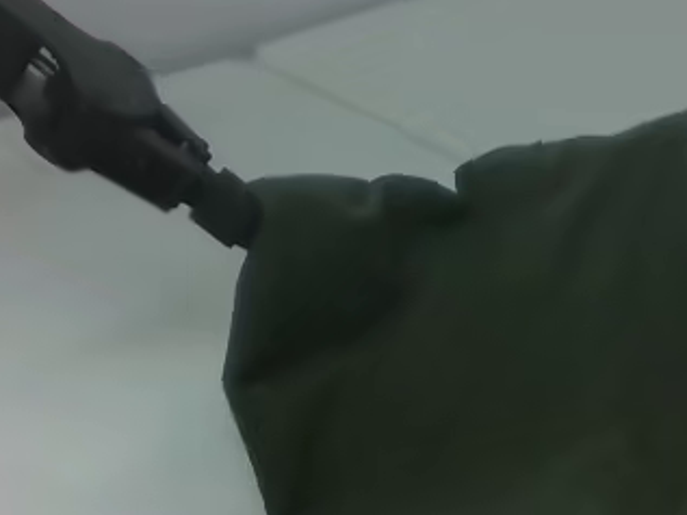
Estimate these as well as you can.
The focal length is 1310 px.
Quick one: depth of the spot at (x=122, y=275)? I need it in millimeters. Just the number.
Answer:
631
Quick one: depth of the cloth located at (x=623, y=455)? I need it in millimeters. Just the number.
Answer:
456
Quick one: depth of the spot at (x=445, y=107)? I need it in millimeters. Just the number.
Answer:
767
Quick one: depth of the spot at (x=402, y=44)? I need it in millimeters. Just the number.
Answer:
869
Quick one: depth of the spot at (x=206, y=306)? I need it in millimeters. Just the number.
Answer:
595
Quick one: depth of the spot at (x=590, y=275)? I need it in millimeters. Just the number.
Answer:
539
Camera-to-spot at (x=527, y=440) range? I need it in millimeters. Just the number.
Answer:
471
What's the camera's distance to the spot at (x=369, y=169)? I need it in millimeters. Just the number.
Answer:
702
